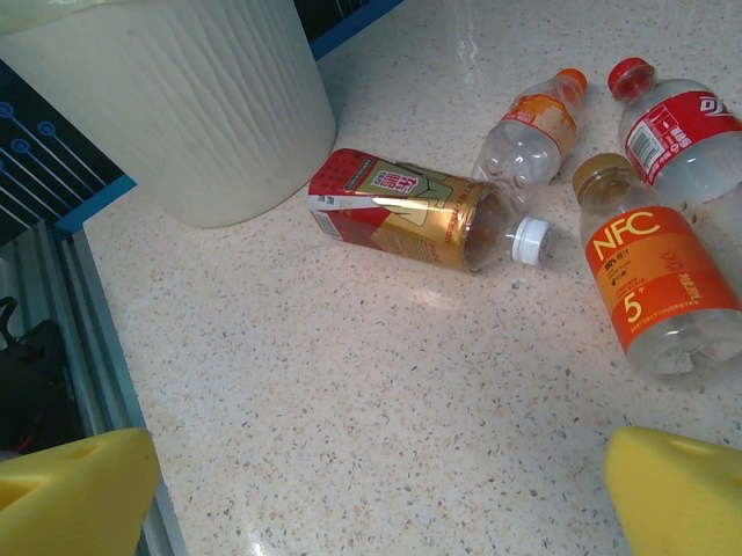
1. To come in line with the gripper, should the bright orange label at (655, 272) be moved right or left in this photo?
Left
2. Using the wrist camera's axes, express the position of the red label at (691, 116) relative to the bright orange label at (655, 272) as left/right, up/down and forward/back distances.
Right 54mm / up 98mm / forward 50mm
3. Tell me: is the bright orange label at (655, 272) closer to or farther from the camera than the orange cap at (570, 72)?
Closer
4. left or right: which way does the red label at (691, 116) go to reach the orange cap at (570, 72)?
Left
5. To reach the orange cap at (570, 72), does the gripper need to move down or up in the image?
Up
